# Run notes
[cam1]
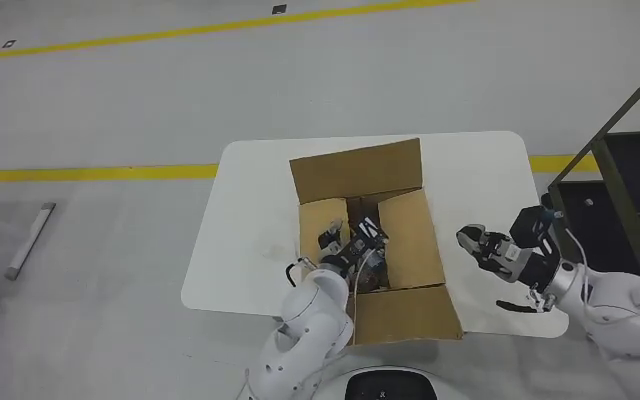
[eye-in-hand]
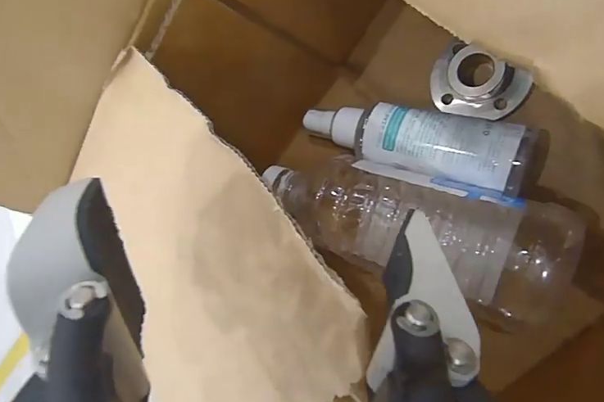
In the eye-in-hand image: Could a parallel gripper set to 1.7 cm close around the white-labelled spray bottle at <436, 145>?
no
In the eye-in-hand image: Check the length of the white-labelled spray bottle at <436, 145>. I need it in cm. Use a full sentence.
Along its longest axis, the white-labelled spray bottle at <436, 145> measures 14.9 cm.
